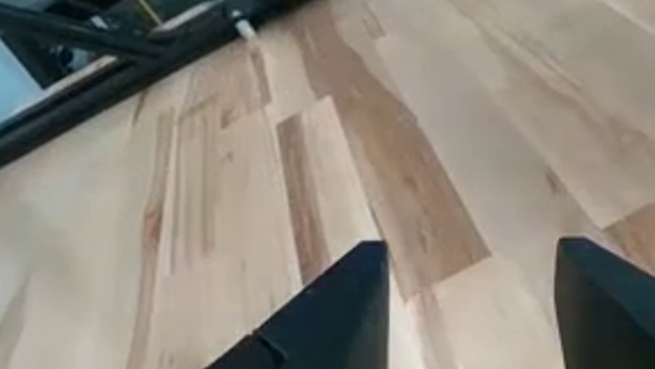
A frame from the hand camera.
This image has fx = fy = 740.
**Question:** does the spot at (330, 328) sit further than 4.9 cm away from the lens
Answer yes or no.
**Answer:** yes

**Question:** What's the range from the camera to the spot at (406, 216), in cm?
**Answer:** Close to 37.2 cm.

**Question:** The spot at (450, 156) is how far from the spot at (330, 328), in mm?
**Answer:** ~326 mm

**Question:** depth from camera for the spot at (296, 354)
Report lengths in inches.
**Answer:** About 2.8 in.

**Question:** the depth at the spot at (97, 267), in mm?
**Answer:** The depth is 501 mm.

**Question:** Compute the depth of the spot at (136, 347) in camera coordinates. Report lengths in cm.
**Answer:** About 40.7 cm from the camera.

